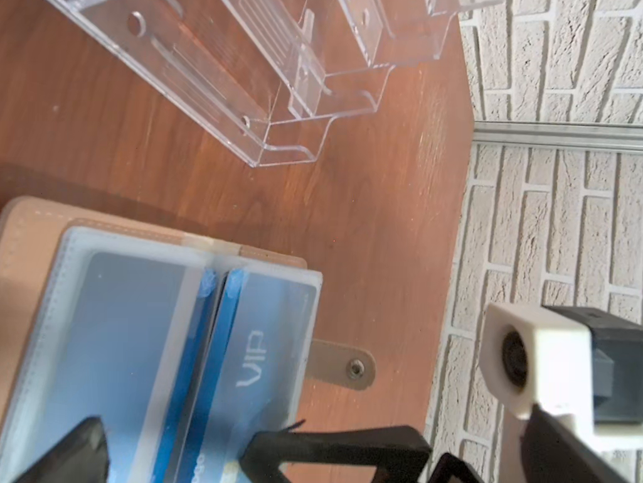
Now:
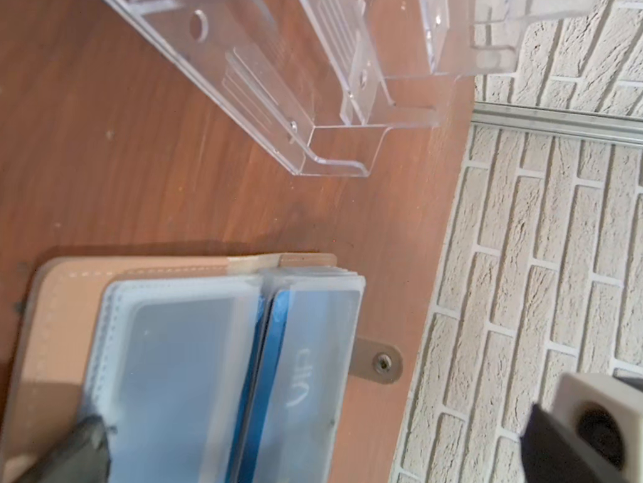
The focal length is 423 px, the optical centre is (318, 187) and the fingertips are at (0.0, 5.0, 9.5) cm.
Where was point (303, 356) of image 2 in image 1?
[256, 338]
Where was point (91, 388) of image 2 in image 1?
[43, 316]
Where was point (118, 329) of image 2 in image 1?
[71, 268]
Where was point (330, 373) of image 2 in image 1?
[286, 362]
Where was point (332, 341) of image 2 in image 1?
[287, 330]
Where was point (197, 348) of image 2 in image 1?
[147, 305]
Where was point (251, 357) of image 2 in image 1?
[199, 326]
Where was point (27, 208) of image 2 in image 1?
out of view
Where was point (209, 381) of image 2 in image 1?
[157, 340]
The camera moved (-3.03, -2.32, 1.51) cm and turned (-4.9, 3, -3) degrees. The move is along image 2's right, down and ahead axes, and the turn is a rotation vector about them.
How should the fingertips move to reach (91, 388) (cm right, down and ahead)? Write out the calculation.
Same point in image 1: (43, 316)
Lens distortion: small
Corrected for the turn = (43, 316) rotated by (4.9, -3, 3) degrees = (11, 266)
Shift in y = 266 - 388 = -122 px
Pixels from centre = 266 - 187 = 79 px
Depth = (focal length · move down - pixels from centre · move ahead) / shift = (423 · (-2.32) - 79 · 1.51) / (-122) = (-981.36 - 119.29) / (-122) = -1100.65 / (-122) = 9.0 cm
Right of the camera ≈ -4.9 cm
Down from the camera ≈ 4.0 cm
From the fingertips = (right, down, depth) - fingertips = (-4.9, 4.0, 9.0) - (0.0, 5.0, 9.5) = (-4.9, -1.0, -0.5) cm
Between the fingers? maybe
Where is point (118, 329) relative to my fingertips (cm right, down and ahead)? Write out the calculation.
Same point in image 1: (71, 268)
Lens distortion: small
Corrected for the turn = (71, 268) rotated by (4.9, -3, 3) degrees = (40, 219)
Shift in y = 219 - 329 = -110 px
Pixels from centre = 219 - 187 = 32 px
Depth = (focal length · move down - pixels from centre · move ahead) / shift = (423 · (-2.32) - 32 · 1.51) / (-110) = (-981.36 - 48.32) / (-110) = -1029.68 / (-110) = 9.4 cm
Right of the camera ≈ -4.4 cm
Down from the camera ≈ 2.9 cm
From the fingertips = (right, down, depth) - fingertips = (-4.4, 2.9, 9.4) - (0.0, 5.0, 9.5) = (-4.4, -2.1, -0.1) cm
Between the fingers? no
